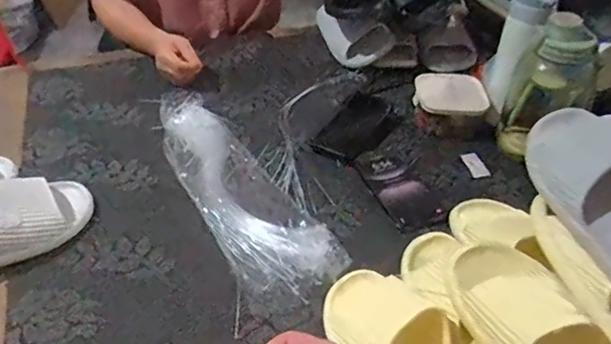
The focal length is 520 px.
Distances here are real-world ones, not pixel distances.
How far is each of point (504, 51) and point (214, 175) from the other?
493 millimetres

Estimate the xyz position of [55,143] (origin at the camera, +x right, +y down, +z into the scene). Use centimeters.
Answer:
(-39.2, -4.5, 81.7)

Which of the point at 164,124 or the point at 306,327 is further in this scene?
the point at 164,124

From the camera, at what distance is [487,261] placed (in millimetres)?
534

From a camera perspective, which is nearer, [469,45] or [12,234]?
[12,234]

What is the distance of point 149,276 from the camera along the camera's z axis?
0.632m

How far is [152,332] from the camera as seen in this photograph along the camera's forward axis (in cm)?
57.5

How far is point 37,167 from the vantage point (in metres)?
0.775

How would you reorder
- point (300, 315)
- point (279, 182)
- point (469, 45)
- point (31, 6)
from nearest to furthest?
point (300, 315)
point (279, 182)
point (469, 45)
point (31, 6)

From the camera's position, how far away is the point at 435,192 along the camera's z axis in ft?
2.415

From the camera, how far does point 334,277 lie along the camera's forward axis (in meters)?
0.622

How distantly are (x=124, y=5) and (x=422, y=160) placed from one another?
0.684 metres

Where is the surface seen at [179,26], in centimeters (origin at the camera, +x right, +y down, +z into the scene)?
(-27.3, -31.4, 112.7)

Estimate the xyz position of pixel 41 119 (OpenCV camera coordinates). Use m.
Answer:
(-0.439, -0.087, 0.865)

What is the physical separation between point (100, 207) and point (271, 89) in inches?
14.95

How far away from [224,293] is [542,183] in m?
0.376

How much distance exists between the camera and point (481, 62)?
3.497 feet

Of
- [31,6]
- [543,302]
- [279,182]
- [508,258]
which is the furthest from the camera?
[31,6]

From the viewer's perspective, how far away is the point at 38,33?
253.7 centimetres

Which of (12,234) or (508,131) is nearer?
(12,234)

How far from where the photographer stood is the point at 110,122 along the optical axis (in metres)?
0.858

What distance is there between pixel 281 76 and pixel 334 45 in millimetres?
139

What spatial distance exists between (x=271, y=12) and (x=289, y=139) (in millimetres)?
451
